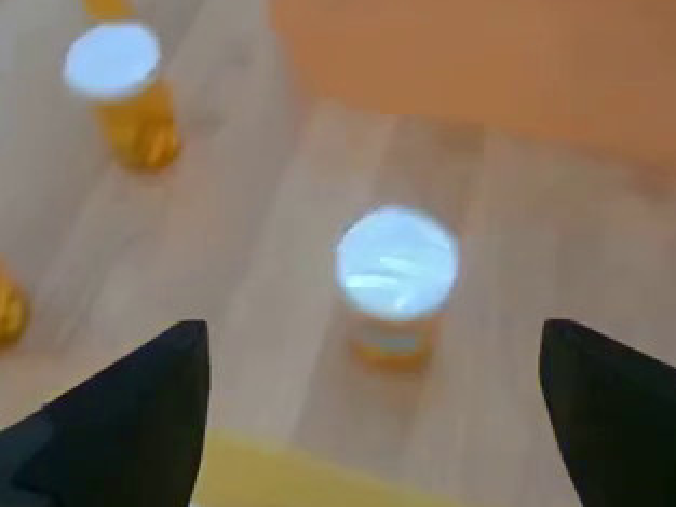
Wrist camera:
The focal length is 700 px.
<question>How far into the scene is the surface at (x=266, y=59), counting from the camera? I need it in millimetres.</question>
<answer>403</answer>
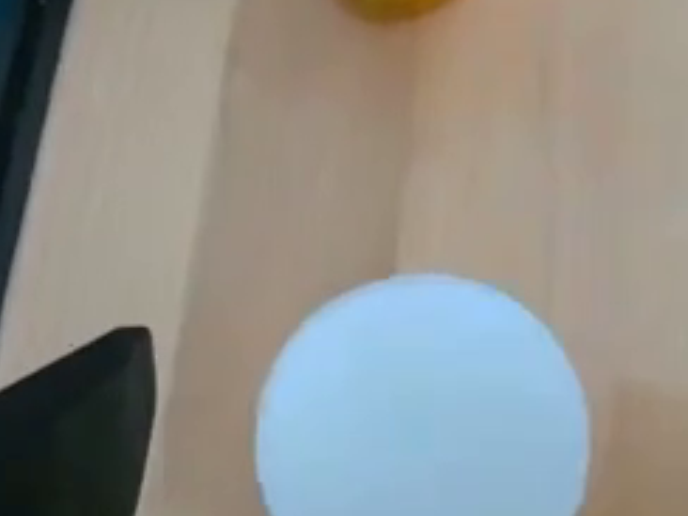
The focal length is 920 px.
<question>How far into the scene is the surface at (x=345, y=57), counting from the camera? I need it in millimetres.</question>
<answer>215</answer>
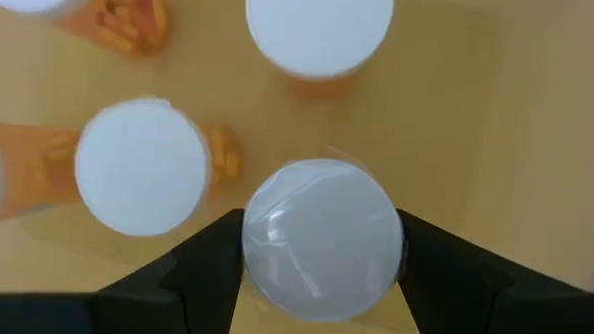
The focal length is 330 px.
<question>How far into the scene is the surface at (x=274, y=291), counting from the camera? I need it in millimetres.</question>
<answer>91</answer>
